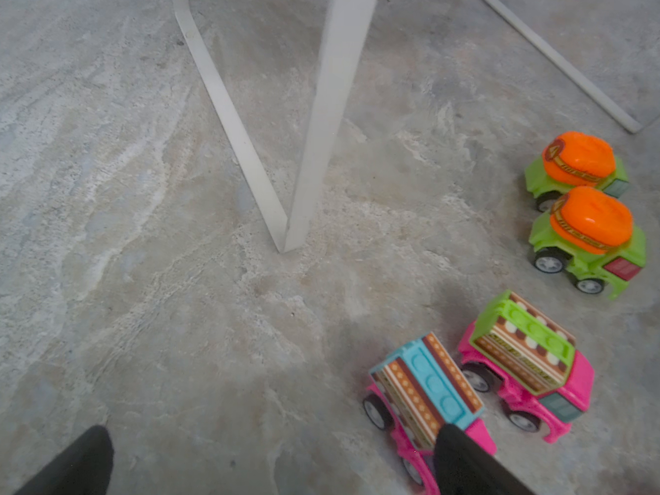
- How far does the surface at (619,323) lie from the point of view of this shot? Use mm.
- Roughly 202 mm from the viewpoint.
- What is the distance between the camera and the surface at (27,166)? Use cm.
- Roughly 15.2 cm from the viewpoint.
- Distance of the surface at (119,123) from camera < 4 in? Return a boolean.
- False
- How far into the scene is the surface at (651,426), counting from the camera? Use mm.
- It's 178 mm away.
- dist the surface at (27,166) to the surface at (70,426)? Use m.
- approx 0.128 m
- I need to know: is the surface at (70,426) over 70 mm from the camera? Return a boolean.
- True
